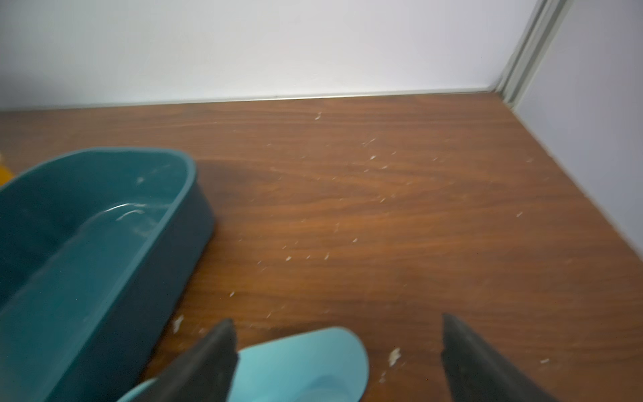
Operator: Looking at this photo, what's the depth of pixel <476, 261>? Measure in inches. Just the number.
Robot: 8.3
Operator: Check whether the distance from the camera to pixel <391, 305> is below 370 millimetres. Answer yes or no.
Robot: yes
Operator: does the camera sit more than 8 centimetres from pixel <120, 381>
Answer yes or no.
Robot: yes
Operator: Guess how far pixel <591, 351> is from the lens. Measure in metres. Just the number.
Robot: 0.164
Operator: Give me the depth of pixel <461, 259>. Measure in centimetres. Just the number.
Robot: 21.4
